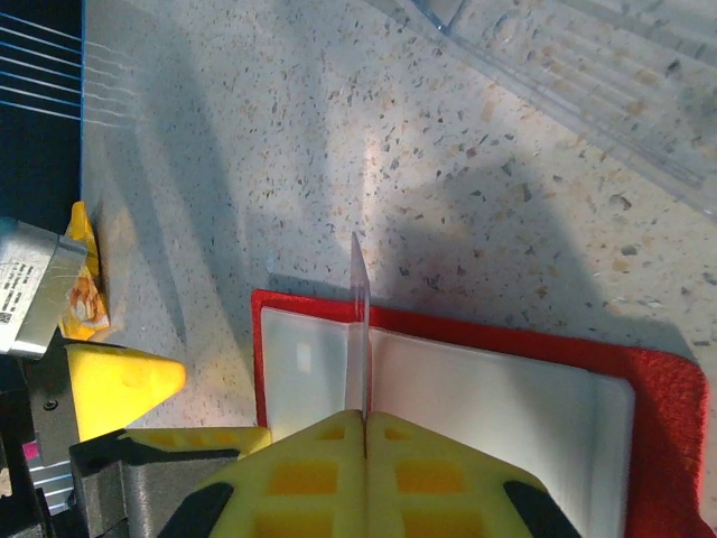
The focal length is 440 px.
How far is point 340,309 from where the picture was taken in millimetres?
158

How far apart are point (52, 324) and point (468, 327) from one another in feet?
0.439

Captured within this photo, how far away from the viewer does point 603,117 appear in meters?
0.096

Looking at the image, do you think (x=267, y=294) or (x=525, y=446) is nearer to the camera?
(x=525, y=446)

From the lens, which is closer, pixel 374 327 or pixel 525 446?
pixel 525 446

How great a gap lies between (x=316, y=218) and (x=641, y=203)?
0.371 feet

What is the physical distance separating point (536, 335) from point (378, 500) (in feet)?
0.208

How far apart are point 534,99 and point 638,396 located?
72mm

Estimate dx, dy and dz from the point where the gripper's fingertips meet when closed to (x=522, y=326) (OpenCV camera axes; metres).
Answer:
(0.039, -0.021, 0.016)

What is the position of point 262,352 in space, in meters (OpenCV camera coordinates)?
(-0.043, 0.034, 0.192)

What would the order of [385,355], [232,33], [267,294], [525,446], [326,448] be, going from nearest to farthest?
1. [326,448]
2. [525,446]
3. [385,355]
4. [267,294]
5. [232,33]

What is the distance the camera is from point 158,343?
1.023ft

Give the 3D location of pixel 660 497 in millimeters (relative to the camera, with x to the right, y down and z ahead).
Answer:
(59, 44, 86)

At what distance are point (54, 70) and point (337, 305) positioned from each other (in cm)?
64.7

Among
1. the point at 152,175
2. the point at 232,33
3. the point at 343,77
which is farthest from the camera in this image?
the point at 152,175

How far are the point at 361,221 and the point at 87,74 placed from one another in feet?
1.771

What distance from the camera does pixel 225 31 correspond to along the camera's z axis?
0.240 meters

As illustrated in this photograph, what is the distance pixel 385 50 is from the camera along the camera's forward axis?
0.482ft

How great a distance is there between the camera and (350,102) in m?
0.160

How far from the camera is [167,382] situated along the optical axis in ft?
0.818

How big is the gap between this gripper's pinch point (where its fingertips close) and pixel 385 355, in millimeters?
48

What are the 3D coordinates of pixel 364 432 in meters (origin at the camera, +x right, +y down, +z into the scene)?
(0.001, 0.029, 0.080)

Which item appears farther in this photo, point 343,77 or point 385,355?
point 343,77

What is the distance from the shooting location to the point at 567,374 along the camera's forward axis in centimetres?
10.0

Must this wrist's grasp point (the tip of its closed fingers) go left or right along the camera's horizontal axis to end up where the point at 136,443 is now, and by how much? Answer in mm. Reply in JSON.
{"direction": "left", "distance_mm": 72}

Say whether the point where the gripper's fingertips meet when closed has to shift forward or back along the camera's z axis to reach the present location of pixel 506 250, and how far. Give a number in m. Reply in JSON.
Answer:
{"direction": "forward", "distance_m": 0.019}

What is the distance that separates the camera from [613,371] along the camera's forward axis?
92 mm
